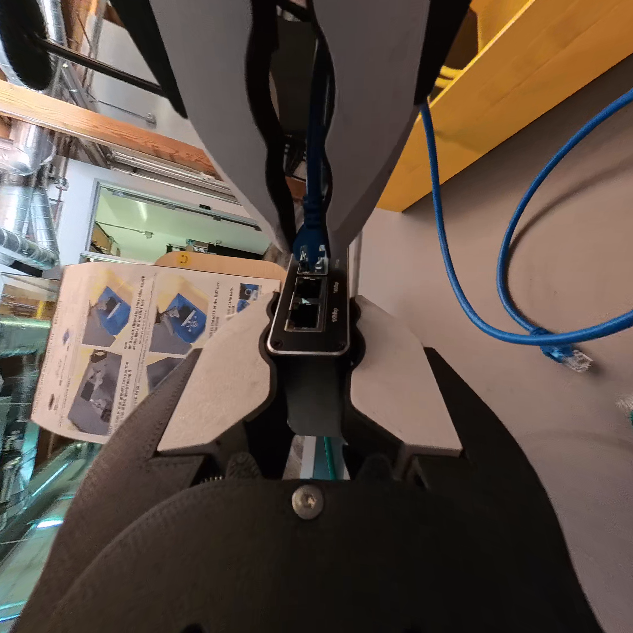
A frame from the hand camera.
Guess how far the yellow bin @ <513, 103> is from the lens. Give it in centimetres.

22.5 cm.

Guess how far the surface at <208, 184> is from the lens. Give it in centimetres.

432.8 cm.

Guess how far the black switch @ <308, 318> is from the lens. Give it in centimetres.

9.8 cm.

